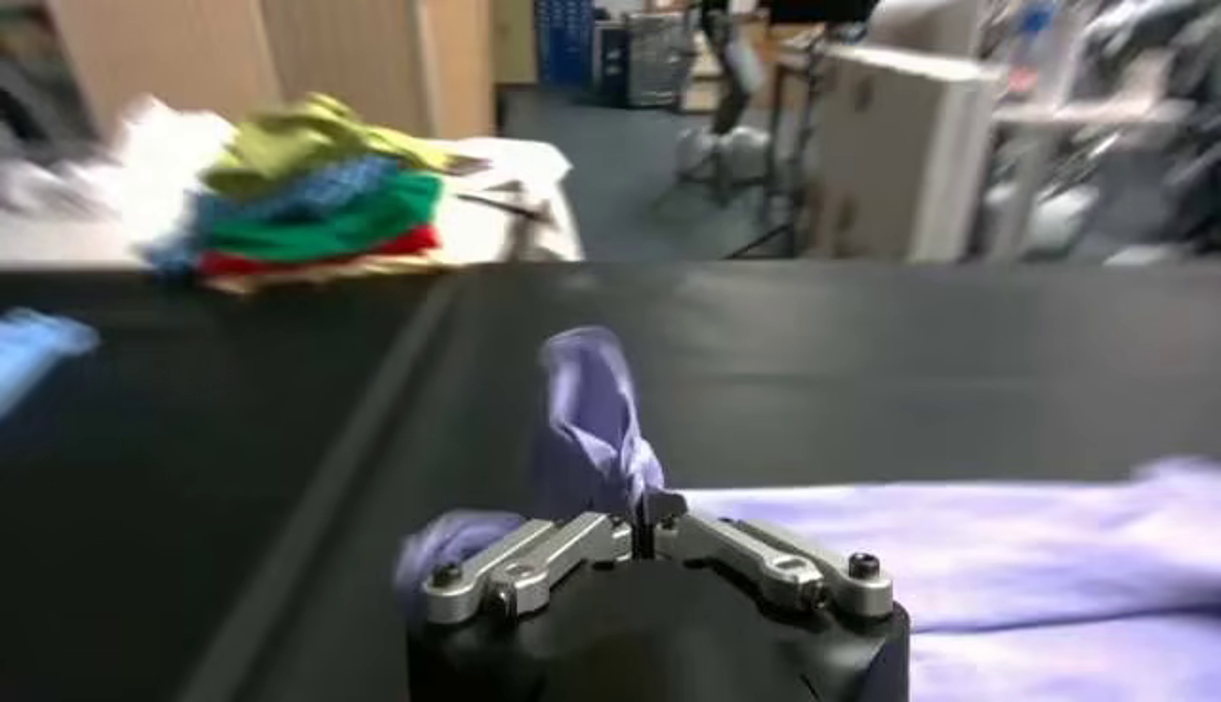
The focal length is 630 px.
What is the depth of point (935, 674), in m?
0.243
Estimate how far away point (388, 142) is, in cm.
68.7
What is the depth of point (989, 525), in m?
0.284
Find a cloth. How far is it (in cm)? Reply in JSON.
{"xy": [395, 208], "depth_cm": 60.3}
